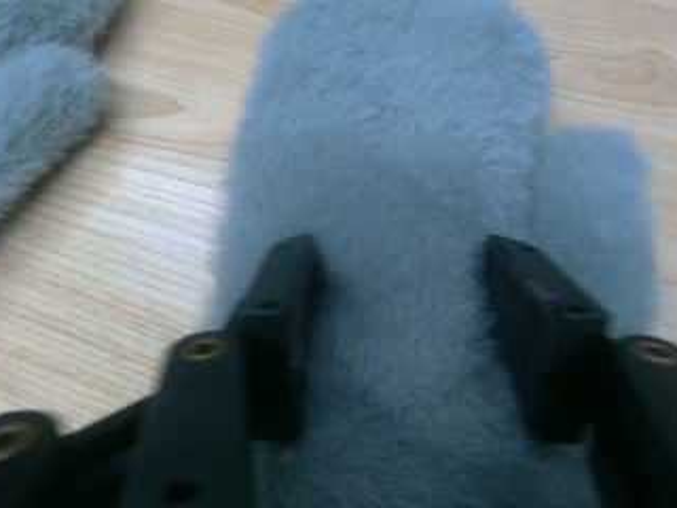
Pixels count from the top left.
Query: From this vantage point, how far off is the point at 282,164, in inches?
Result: 4.4 in.
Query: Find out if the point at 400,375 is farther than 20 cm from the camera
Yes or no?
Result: No.
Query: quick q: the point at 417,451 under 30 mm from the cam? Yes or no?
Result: No.
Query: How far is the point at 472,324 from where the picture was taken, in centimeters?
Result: 9.1 cm.
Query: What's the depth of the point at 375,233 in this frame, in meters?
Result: 0.100 m.
